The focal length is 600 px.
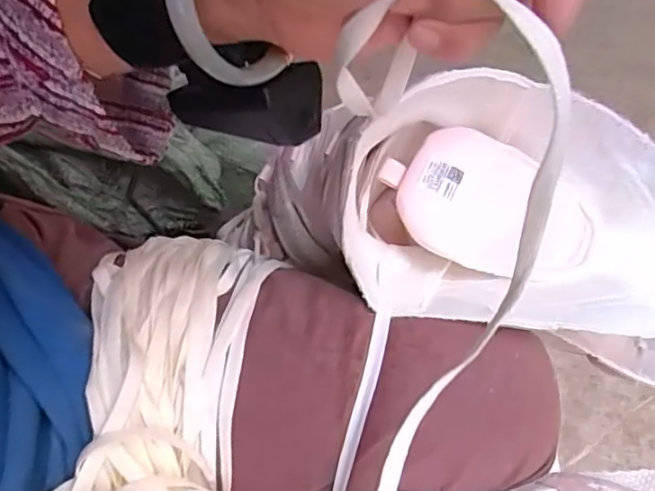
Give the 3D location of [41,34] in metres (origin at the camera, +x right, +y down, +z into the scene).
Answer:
(-0.107, -0.079, 0.234)

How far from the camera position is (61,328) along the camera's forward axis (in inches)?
13.08

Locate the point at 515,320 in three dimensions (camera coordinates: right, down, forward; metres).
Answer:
(0.100, 0.040, 0.318)

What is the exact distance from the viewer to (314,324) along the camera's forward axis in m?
0.323

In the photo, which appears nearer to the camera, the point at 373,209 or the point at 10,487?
the point at 10,487

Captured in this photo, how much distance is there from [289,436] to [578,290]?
18.1cm

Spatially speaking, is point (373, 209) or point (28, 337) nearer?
point (28, 337)

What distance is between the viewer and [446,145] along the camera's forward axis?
37.7 centimetres

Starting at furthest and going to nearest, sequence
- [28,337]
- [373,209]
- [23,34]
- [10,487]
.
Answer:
[373,209], [28,337], [10,487], [23,34]

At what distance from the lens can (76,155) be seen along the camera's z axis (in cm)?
60.9

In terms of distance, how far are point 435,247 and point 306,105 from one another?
0.485 ft

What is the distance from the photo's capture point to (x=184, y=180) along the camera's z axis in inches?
24.15

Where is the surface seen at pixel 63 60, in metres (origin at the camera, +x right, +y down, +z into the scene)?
(-0.102, -0.072, 0.241)

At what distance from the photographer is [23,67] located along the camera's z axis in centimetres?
24.8

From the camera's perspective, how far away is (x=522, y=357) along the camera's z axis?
315 mm

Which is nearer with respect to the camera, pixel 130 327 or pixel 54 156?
pixel 130 327

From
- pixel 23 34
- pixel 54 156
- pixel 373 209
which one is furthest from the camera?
pixel 54 156

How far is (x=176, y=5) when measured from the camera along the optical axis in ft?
0.610

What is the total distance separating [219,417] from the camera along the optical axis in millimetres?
322

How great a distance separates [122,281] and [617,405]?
0.588 m

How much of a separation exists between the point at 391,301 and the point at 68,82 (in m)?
0.190

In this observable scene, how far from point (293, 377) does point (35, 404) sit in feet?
0.424

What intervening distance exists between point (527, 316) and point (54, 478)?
253mm
